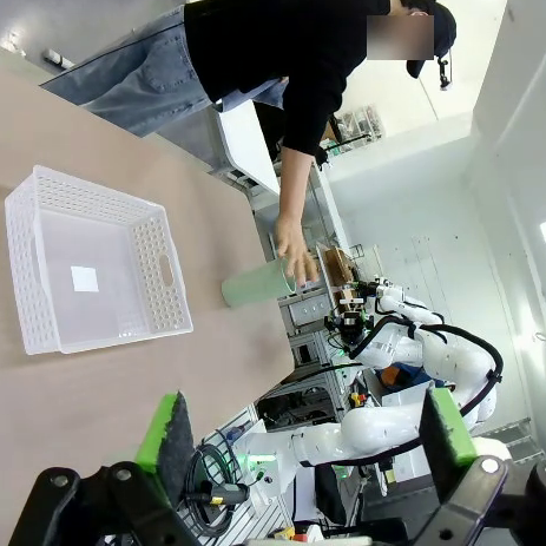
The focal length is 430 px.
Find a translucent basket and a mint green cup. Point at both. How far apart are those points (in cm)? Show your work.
Translucent basket: pixel (97, 274), depth ≈ 57.6 cm
Mint green cup: pixel (264, 283), depth ≈ 94.5 cm
Offset across the image ≈ 22.0 cm
Depth offset = 94.5 - 57.6 = 36.9 cm
Distance = √(offset across the image² + depth offset²) = √(22.0² + 36.9²) = 43.0 cm
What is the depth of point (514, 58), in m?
2.96
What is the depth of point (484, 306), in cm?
466.2
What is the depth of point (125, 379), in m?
0.56
